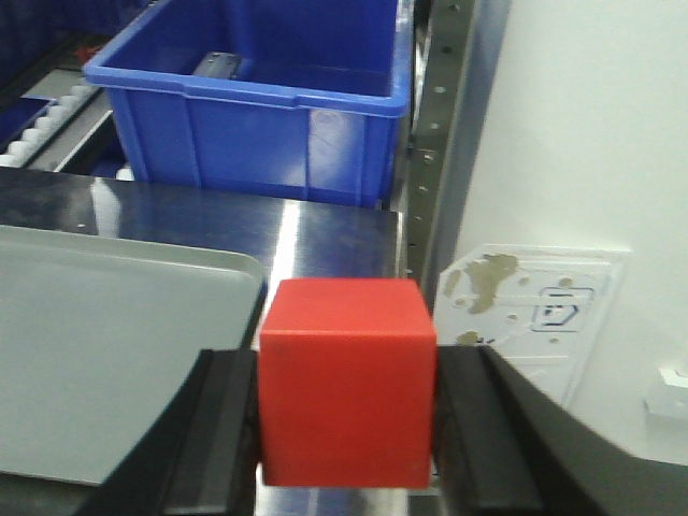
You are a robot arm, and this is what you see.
farther from lens, the red block or the tray at (109, 319) ... The tray
Distance (the tray at (109, 319), the red block at (347, 357)) ... 392 mm
the red block est. width ... 33 mm
